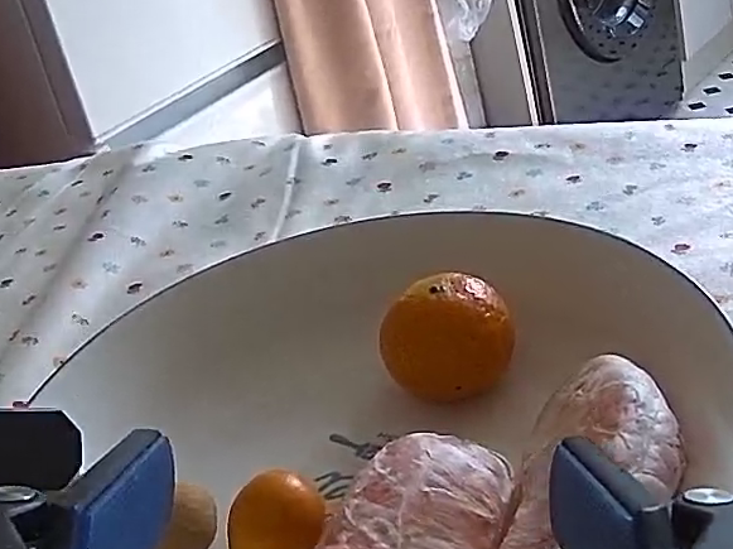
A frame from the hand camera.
Answer: to be horizontally centred in the photo, the white bowl seen at column 249, row 362 moves right.
Which way the small orange seen at column 444, row 335 moves to reach the white bowl seen at column 249, row 362, left or right in the image: left.
